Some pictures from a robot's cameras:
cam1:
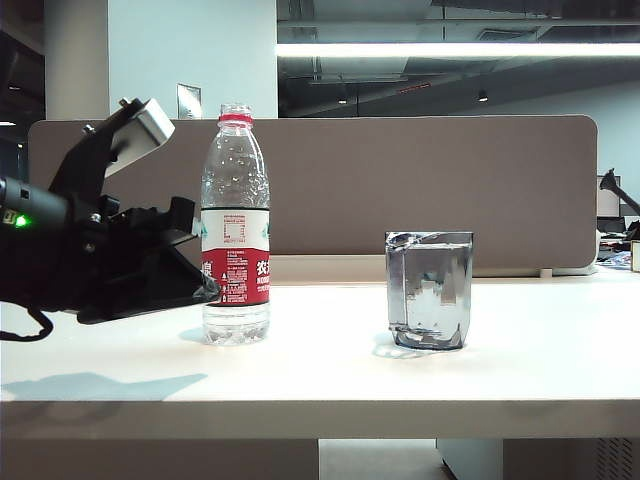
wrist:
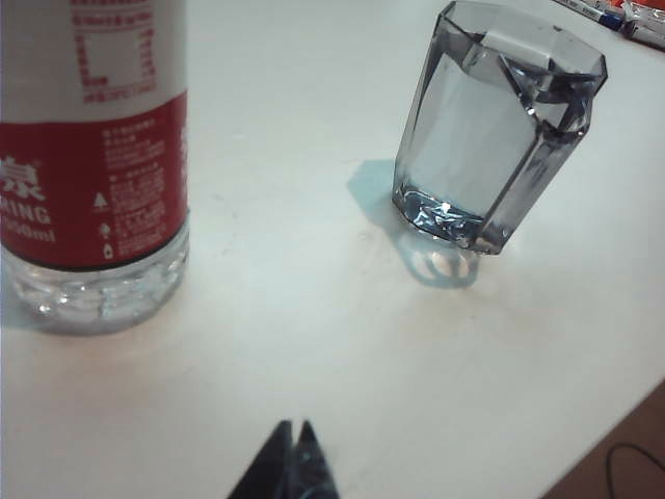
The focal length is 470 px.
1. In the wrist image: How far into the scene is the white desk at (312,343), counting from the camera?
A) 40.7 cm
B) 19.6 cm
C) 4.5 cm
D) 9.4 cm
B
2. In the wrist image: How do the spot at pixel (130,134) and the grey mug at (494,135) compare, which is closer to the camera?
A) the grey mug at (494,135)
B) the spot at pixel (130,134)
B
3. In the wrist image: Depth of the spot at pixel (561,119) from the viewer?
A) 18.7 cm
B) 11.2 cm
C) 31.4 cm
A
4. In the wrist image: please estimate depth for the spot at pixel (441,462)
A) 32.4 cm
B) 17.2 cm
B
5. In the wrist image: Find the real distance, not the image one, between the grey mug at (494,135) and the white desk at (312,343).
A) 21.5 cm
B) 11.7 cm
B
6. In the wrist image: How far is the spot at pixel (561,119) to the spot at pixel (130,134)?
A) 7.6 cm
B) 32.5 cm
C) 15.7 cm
C
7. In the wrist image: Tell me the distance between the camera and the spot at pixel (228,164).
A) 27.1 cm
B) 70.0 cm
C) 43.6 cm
A
